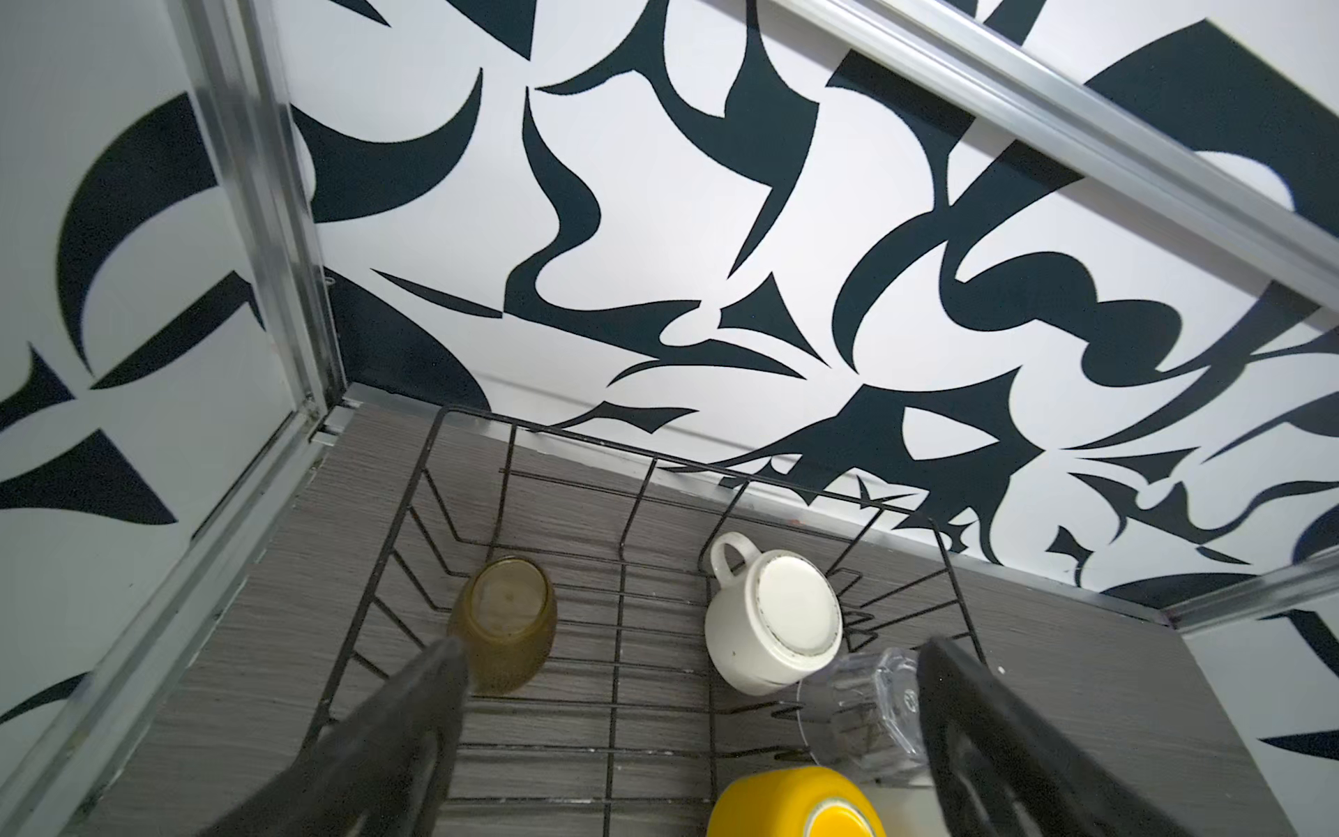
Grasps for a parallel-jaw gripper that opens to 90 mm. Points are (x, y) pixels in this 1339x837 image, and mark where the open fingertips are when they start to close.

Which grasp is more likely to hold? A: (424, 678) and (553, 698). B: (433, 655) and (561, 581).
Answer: B

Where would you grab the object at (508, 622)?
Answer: [[444, 615], [564, 631]]

